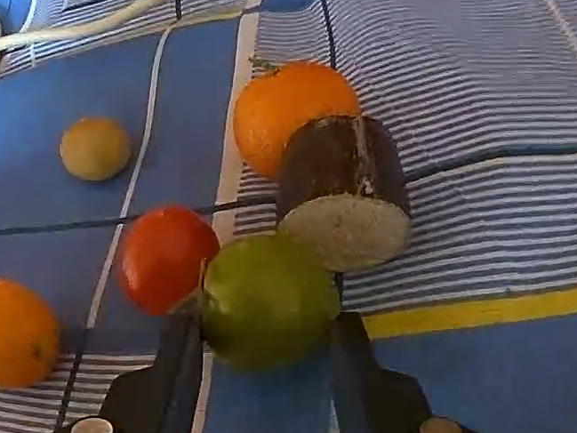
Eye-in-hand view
What's the green lime's width?
A. 5 centimetres
B. 3 centimetres
C. 2 centimetres
Answer: B
the yellowish fruit located at (95, 148) vs the orange located at (1, 332), which is further away
A. the orange
B. the yellowish fruit
Answer: B
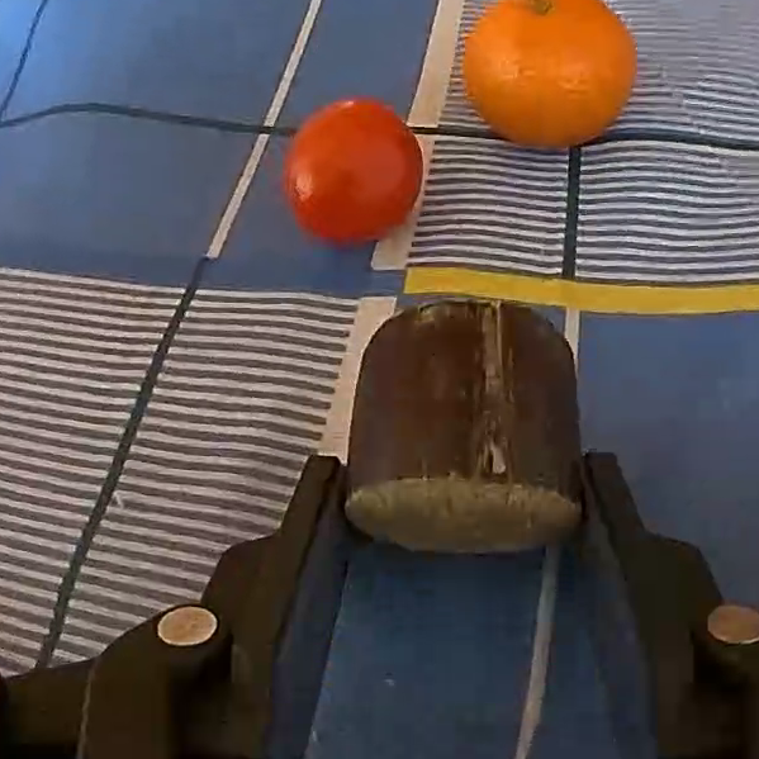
What's the red tomato located at (351, 166)'s width?
A. 3 centimetres
B. 5 centimetres
Answer: A
